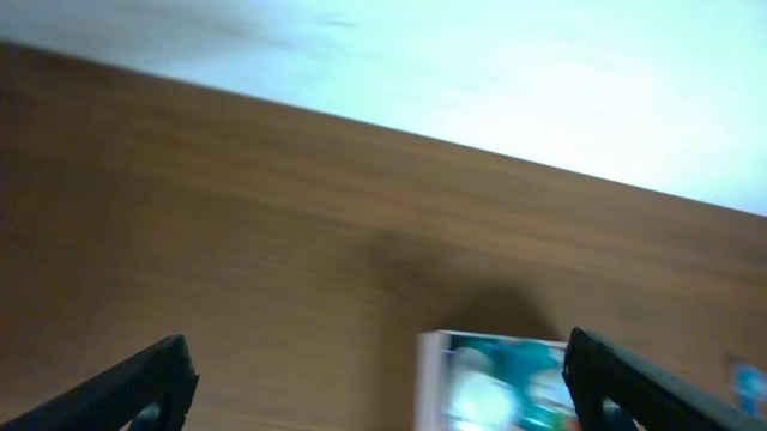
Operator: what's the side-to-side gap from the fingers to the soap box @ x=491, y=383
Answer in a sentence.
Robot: The horizontal offset in the image from the tool tip to the soap box @ x=491, y=383 is 9.5 centimeters to the right.
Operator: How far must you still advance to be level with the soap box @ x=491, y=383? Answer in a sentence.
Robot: The soap box @ x=491, y=383 lies ahead of the gripper tips, along the gripper axis, by 17.2 centimeters.
